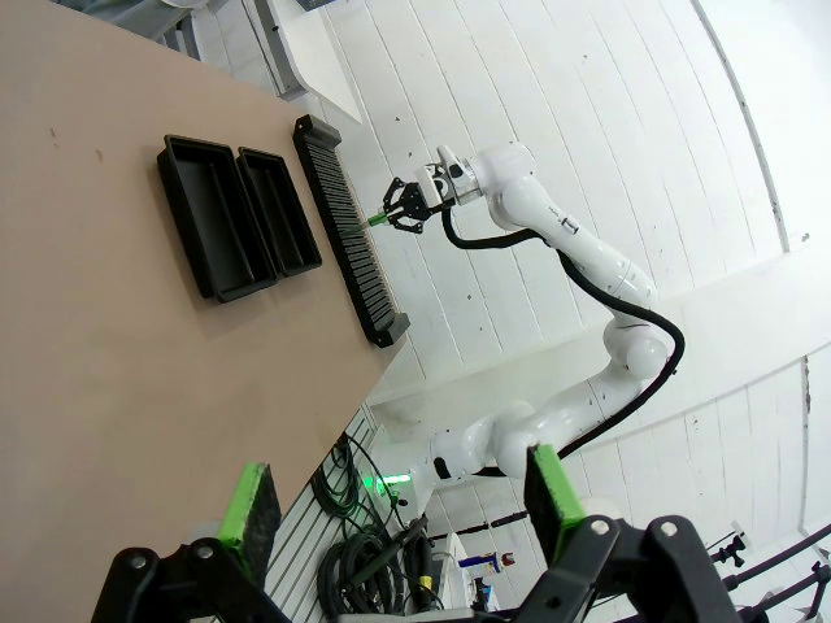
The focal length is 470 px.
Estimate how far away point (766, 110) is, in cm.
161.5
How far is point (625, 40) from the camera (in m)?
1.730
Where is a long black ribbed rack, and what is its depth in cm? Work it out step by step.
Pixel: (384, 325)
Edges: (308, 116), (392, 342)
Size in pixels = sqrt((392 - 308)**2 + (342 - 116)**2) = 241 px
True size ~ 46.9 cm
Distance from the camera = focal length * true size / size in pixels = 470 * 46.9 / 241 = 91.5 cm
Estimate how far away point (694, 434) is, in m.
2.021
